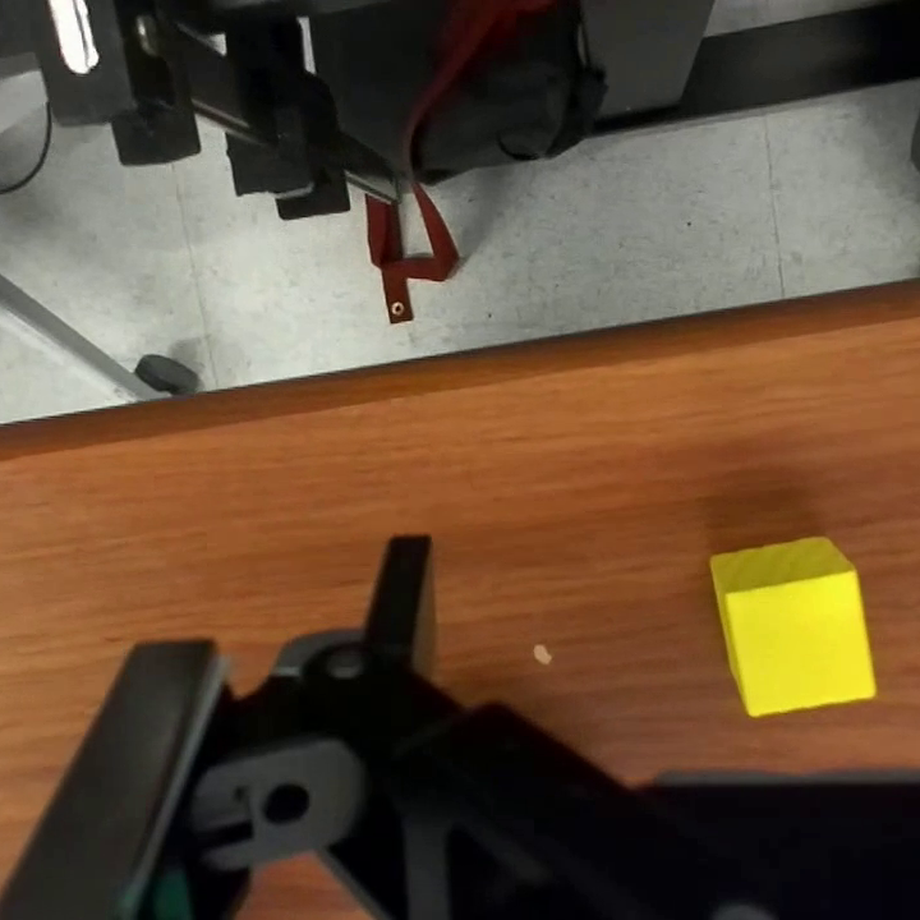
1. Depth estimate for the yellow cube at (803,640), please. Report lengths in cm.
21.0 centimetres
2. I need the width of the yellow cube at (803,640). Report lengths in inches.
1.2 inches
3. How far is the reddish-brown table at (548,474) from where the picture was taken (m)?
0.237 metres
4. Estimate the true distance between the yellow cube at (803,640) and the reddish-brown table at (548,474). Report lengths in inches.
2.9 inches
